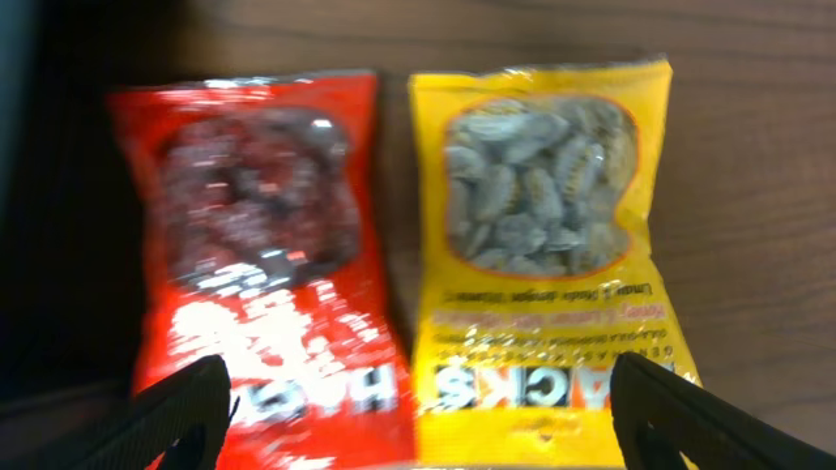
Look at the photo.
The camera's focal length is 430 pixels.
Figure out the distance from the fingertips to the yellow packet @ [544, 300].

8.1 centimetres.

